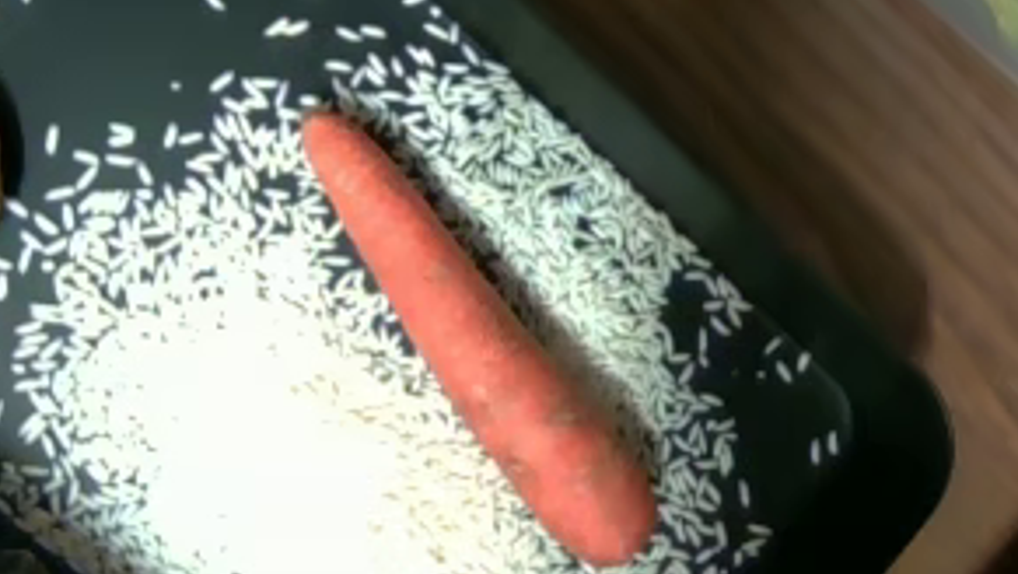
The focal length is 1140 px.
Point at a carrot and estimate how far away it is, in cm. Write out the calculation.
Pixel: (540, 428)
Edges: (309, 117), (634, 551)
Apparent span = √((634 - 309)² + (551 - 117)²) = 542 px
Physical span ≈ 13.5 cm
Depth = focal length · physical span / apparent span = 1140 · 13.5 / 542 = 28.4 cm
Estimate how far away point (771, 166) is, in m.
0.32
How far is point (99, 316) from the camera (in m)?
0.28
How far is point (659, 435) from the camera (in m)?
0.31
